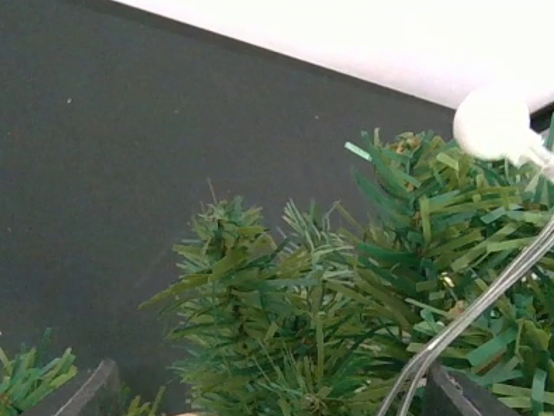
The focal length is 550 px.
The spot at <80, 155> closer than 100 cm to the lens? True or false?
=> True
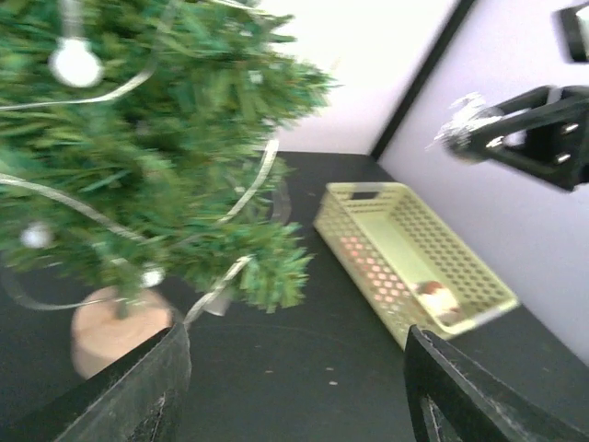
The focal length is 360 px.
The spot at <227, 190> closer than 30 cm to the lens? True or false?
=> True
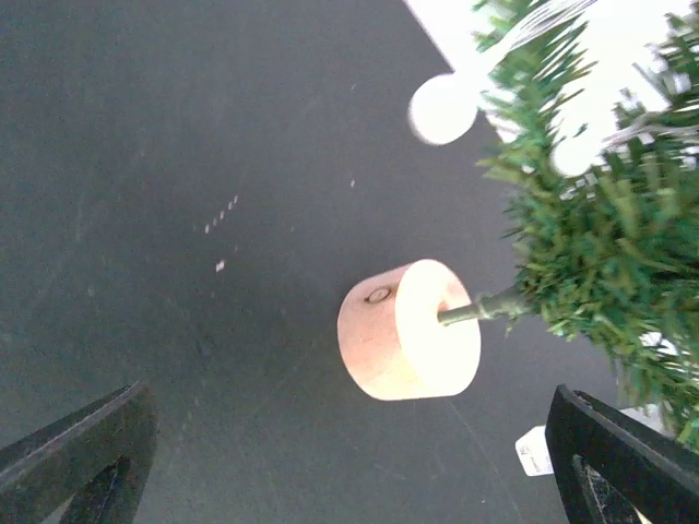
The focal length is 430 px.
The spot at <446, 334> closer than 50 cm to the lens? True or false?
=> True
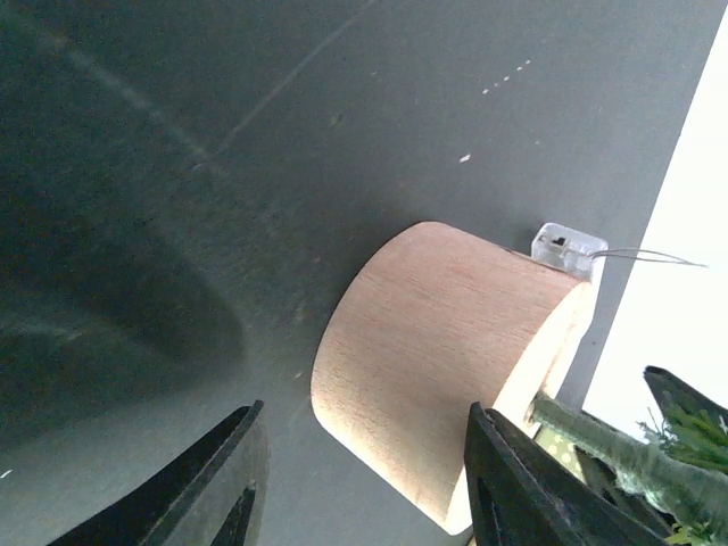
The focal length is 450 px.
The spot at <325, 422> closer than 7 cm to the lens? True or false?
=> False
